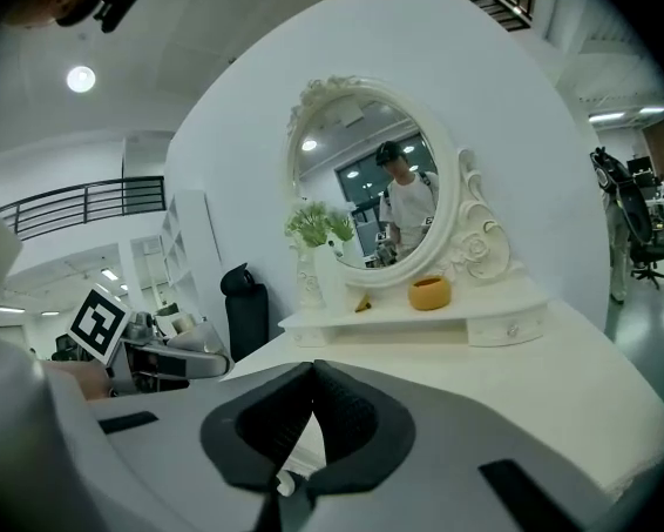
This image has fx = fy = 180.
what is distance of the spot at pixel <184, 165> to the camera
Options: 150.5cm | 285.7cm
150.5cm

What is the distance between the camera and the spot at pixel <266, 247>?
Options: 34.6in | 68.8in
34.6in

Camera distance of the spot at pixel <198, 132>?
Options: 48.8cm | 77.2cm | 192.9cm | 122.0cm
122.0cm

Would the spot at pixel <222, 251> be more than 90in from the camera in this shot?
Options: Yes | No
No

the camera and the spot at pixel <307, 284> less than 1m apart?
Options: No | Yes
Yes

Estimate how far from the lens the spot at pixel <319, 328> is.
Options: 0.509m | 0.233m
0.509m

